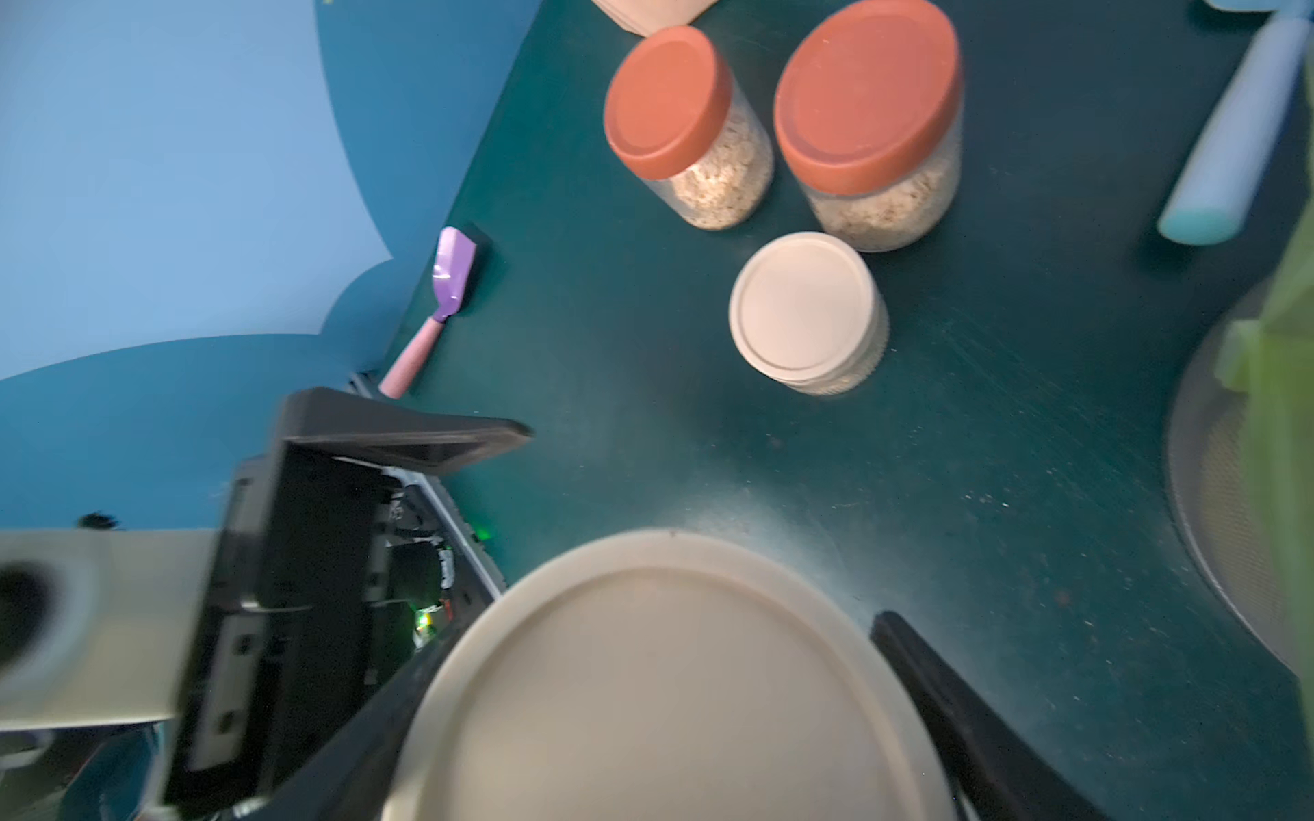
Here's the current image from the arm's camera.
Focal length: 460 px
Input: From this view, does the jar at column 686, row 135 appear narrower than 4.1 cm? Return a boolean.
Output: false
Input: Which lateral direction should the lid at column 869, row 92 be displaced in so that it is horizontally centred in the frame, the camera remaining stationary?
Output: left
